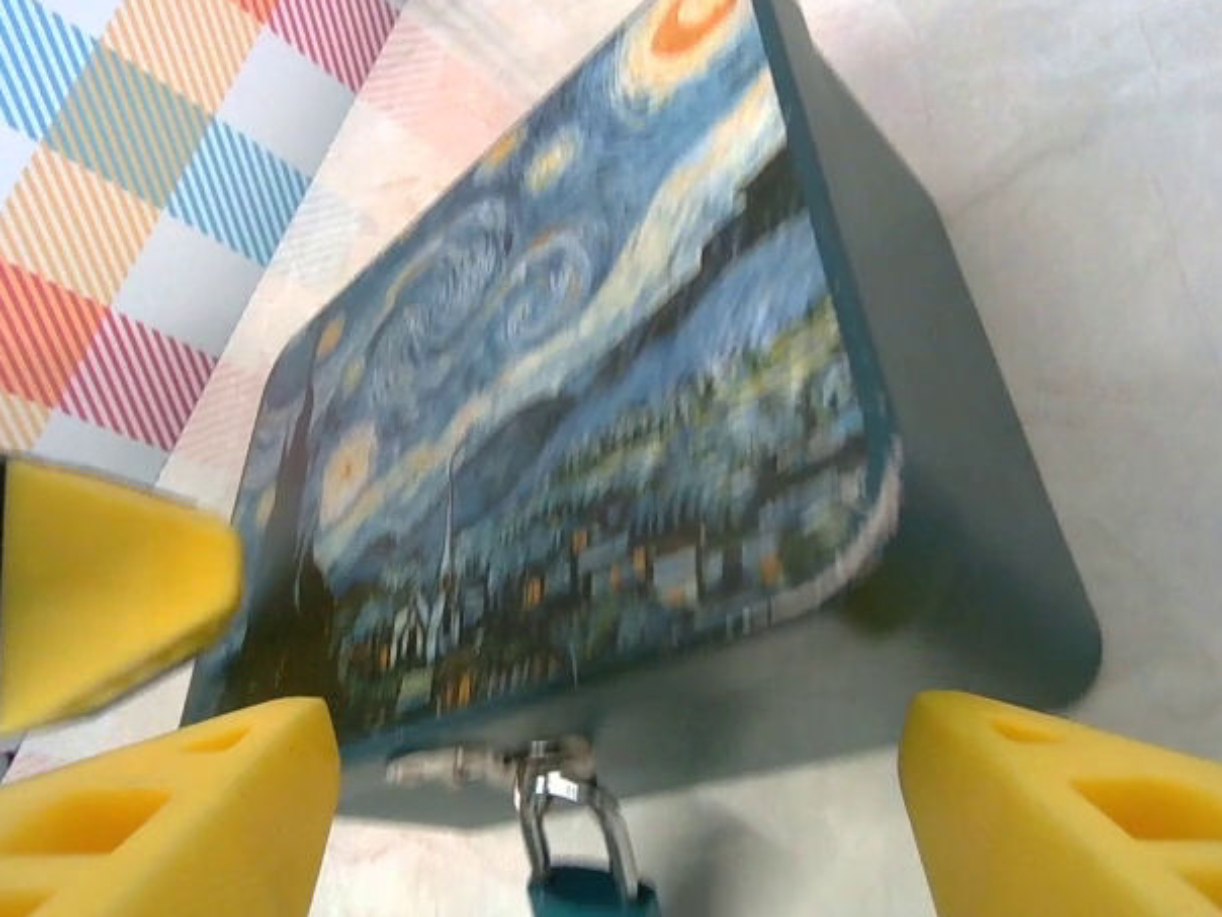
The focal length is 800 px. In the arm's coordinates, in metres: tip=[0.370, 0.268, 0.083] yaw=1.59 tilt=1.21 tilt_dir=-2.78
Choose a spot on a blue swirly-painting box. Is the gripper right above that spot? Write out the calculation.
Blue swirly-painting box: at (583, 448)
Spot straight below the gripper: (893, 815)
Gap right in the image ≈ -0.001 m
Gap up in the image ≈ 0.039 m
Image right, in the arm's axes = (cos(yaw), sin(yaw)) = (cos(1.59), sin(1.59)) = (-0.019, 1.000)
Image up, in the arm's axes = (-sin(yaw), cos(yaw)) = (-1.000, -0.019)
Move = gap right × image right + gap up × image up = -0.001 × (-0.019, 1.000) + 0.039 × (-1.000, -0.019) = (-0.039, -0.002) m
New position = tip + move = (0.370, 0.268) + (-0.039, -0.002) = (0.331, 0.266) m
Length of the move = √((-0.039)² + (-0.002)²) = 0.039 m
Lined up (within 0.02 m)? 0.039 ≥ 0.02, so no
